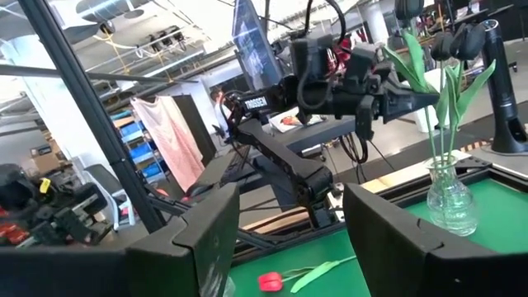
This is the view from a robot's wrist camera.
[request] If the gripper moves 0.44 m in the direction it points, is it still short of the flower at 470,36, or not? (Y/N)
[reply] N
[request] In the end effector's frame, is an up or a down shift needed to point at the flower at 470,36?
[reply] up
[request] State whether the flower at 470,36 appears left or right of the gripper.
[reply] right
